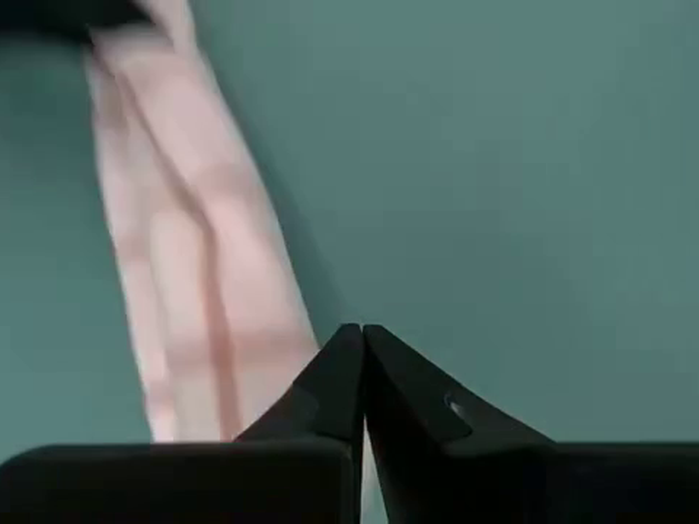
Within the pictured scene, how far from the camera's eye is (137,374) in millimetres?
200

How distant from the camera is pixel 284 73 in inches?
8.97

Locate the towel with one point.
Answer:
(197, 248)

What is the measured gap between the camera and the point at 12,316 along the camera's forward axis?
20.6cm

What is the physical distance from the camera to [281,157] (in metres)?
0.219

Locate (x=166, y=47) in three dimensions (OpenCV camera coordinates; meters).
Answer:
(-0.083, -0.097, 0.207)

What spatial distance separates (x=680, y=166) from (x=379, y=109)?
13.4 cm

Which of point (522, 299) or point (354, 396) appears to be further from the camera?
point (522, 299)

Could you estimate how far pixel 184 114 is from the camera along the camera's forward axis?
200 mm

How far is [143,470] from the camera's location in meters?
0.034

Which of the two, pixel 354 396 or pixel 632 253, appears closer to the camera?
pixel 354 396

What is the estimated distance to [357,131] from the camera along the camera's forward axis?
22.2 cm

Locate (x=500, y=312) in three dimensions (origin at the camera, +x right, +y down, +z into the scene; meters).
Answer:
(0.064, 0.021, 0.205)

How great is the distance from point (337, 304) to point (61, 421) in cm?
13.2

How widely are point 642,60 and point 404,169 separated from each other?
0.122 meters

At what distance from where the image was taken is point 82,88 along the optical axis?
227 mm

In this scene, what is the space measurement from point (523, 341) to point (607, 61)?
0.448 feet

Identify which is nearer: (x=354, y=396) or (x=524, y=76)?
(x=354, y=396)
